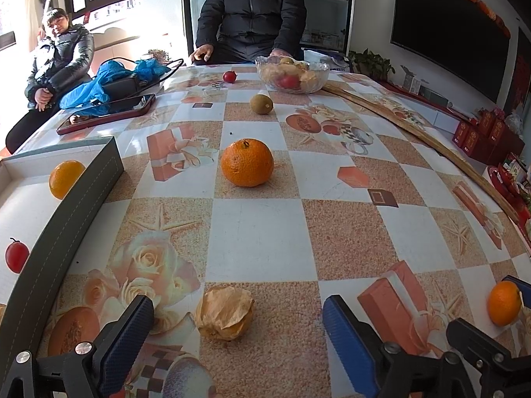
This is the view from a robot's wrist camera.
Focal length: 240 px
| the husk fruit @ (226, 311) observed depth | 98 mm |
| the red fruit @ (229, 76) z distance from camera | 346 mm |
| the mandarin grip opening | 38 mm |
| closer to viewer the kiwi vs the tray | The tray |
